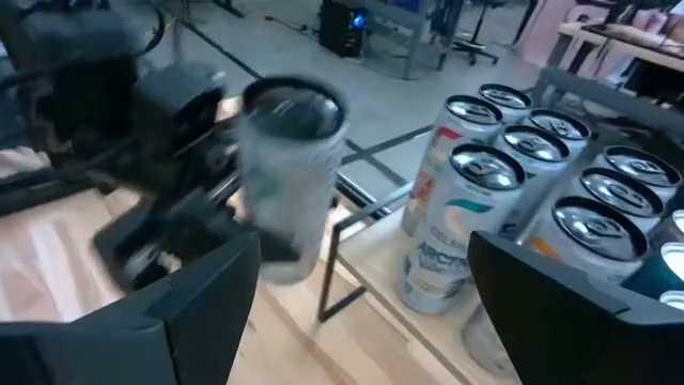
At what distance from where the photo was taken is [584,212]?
22.2 cm

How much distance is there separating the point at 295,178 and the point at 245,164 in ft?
0.092

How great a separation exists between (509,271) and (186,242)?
18.2cm

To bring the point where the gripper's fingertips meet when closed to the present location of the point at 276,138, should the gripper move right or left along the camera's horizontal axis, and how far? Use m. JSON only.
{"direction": "left", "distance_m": 0.041}

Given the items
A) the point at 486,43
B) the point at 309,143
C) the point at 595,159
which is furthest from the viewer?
the point at 486,43

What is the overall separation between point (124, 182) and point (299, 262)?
14.6 centimetres

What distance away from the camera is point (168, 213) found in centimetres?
19.9

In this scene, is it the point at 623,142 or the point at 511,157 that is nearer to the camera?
the point at 511,157

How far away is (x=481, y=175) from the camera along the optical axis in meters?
0.231

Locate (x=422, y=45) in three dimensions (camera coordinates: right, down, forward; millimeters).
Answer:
(827, -1438, 3456)

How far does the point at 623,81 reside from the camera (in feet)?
7.778

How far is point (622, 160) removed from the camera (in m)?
0.277

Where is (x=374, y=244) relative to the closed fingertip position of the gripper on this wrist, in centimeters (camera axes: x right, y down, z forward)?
(2.8, 4.2, 27.3)

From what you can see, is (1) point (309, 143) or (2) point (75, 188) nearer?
(1) point (309, 143)

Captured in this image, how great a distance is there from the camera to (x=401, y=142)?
243.2cm

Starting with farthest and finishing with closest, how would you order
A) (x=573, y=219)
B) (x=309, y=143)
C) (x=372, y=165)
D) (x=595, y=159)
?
(x=372, y=165)
(x=595, y=159)
(x=573, y=219)
(x=309, y=143)

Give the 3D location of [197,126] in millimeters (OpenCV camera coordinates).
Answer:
(-97, -43, 236)

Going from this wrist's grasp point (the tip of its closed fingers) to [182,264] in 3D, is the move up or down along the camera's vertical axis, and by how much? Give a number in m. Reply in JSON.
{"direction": "down", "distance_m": 0.028}

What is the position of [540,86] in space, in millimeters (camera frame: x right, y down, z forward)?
(1525, -786, 2620)

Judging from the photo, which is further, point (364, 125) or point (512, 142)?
point (364, 125)

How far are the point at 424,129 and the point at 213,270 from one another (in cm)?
266.8

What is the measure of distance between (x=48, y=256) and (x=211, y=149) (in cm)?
40.9

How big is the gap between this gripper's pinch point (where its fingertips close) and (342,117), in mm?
88

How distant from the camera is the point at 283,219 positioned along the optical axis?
19.8 centimetres

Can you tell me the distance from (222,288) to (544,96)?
10.470ft

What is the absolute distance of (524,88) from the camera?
3.511m

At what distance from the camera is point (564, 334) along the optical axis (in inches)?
2.69
